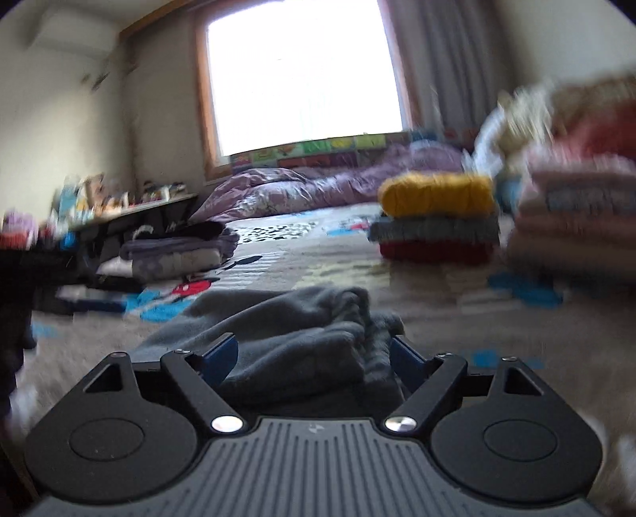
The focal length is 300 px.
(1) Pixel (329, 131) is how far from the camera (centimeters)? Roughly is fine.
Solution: around 181 cm
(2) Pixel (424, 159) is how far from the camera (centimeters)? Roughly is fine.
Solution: around 141 cm
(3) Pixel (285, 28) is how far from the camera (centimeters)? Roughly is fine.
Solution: around 162 cm
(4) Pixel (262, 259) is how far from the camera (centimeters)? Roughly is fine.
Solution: around 61 cm
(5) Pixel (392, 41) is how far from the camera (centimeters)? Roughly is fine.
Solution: around 148 cm
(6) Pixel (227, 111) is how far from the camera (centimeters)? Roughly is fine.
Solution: around 189 cm
